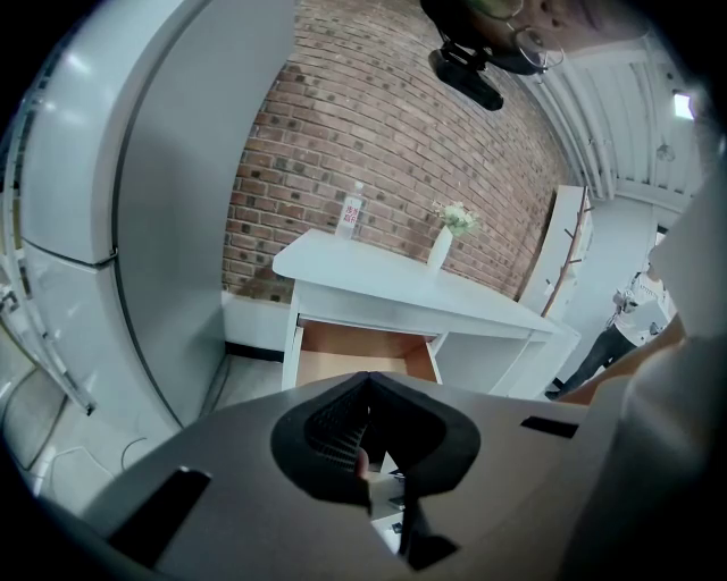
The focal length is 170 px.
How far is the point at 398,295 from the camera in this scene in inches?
8.33

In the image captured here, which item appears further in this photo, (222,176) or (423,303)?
(222,176)

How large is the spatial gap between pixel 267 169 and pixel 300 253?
1.967ft

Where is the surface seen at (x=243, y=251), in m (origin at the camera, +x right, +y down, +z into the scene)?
(-0.519, -0.163, 0.642)

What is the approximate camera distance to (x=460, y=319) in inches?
13.07

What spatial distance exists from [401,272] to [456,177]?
770mm

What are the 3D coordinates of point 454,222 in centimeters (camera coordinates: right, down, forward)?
(38.5, -28.2, 65.6)

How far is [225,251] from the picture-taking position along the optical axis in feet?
2.026

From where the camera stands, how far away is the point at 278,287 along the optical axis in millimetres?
747

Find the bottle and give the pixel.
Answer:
[350, 213]

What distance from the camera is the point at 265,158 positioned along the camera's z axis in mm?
521

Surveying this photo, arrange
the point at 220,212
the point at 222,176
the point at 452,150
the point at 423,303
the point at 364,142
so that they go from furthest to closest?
the point at 452,150, the point at 364,142, the point at 220,212, the point at 222,176, the point at 423,303

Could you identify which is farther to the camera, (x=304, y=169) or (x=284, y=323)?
(x=284, y=323)

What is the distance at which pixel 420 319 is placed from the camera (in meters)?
0.303

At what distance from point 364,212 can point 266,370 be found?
0.922 meters

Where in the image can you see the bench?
(376, 279)

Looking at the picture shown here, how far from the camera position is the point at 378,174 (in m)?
0.659

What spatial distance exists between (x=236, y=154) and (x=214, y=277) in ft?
1.491

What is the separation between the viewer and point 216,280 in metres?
0.558
